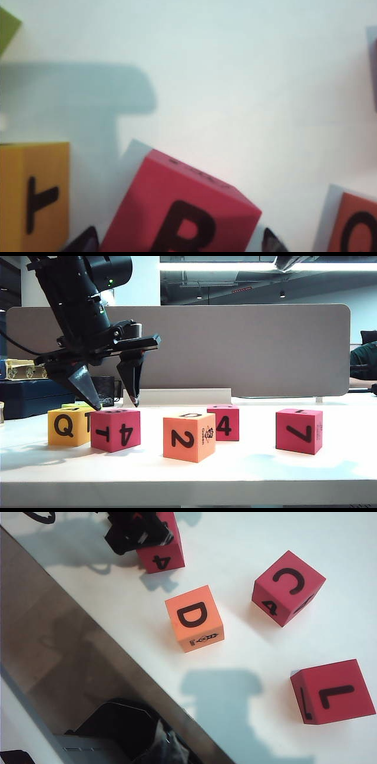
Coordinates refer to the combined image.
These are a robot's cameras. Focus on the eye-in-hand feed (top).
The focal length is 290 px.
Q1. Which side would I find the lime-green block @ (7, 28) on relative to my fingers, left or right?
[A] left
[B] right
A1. A

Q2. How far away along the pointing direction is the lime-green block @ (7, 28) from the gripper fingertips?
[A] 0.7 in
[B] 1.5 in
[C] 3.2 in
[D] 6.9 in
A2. C

